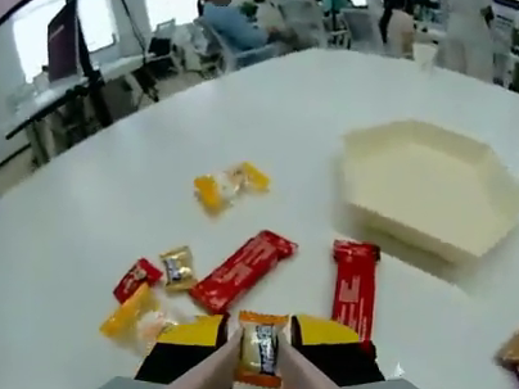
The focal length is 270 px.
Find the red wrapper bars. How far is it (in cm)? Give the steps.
Position in the image: (242, 270)
Edges: (230, 255), (255, 284)
Apparent span = sqrt((255 - 230)^2 + (284 - 255)^2) = 38 px
Physical span ≈ 2.8 cm
Distance = focal length * physical span / apparent span = 270 * 2.8 / 38 = 19.9 cm
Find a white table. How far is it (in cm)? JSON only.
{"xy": [103, 215], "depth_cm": 28.0}
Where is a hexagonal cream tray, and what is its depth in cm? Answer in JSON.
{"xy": [429, 194], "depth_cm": 23.6}
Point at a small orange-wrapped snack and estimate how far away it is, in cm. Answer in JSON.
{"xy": [262, 347], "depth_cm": 9.1}
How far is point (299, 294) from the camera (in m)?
0.18
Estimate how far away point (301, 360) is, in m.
0.07
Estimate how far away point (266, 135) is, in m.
0.38
